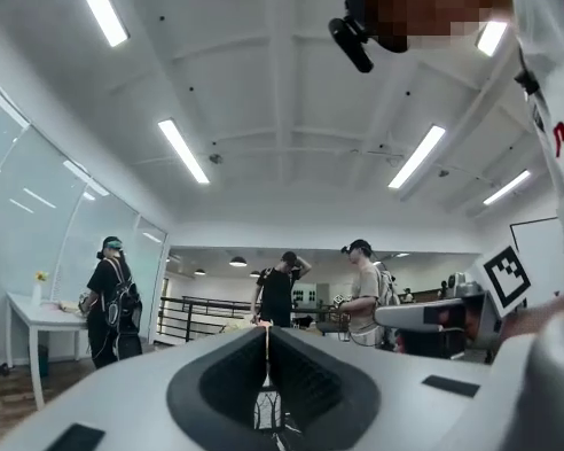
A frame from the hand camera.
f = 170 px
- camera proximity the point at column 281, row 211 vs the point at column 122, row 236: point at column 122, row 236
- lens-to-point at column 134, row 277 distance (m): 2.33
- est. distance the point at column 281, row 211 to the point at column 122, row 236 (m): 3.08
